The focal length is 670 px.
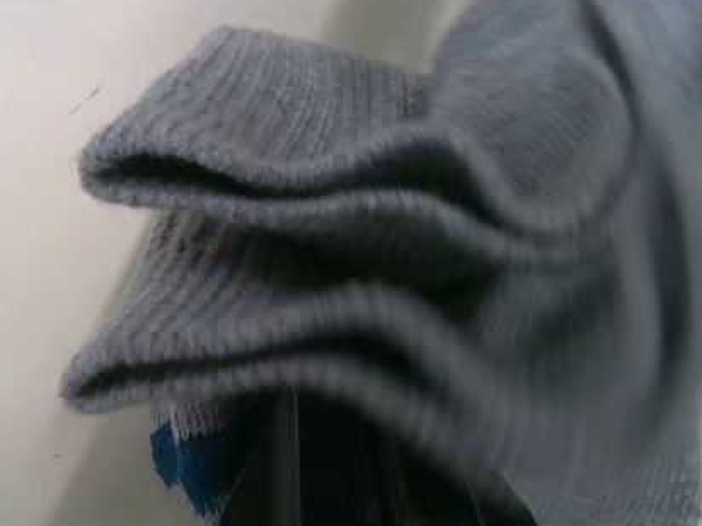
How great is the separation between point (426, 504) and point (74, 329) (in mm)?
64

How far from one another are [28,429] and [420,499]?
0.062m

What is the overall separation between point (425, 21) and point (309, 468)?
0.127 metres

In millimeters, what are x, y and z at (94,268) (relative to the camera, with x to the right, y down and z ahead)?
(-42, 1, 107)

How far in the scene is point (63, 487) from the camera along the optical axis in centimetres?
9.0

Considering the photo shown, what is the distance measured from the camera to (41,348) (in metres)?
0.100

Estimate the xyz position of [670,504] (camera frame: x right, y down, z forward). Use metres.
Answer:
(0.044, 0.033, 0.095)

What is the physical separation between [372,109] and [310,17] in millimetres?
75

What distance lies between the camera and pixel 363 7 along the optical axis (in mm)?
164

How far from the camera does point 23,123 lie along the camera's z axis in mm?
127

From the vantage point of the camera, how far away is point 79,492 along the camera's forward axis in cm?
9.0

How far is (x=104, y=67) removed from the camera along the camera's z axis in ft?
0.454

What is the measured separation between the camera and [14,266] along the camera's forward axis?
10.8cm

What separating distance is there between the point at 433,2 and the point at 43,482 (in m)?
0.137

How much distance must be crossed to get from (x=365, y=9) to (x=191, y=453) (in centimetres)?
11.8

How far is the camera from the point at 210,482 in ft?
0.277

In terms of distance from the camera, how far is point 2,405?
0.312ft

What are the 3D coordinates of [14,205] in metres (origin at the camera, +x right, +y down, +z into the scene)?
(-0.060, -0.010, 0.115)
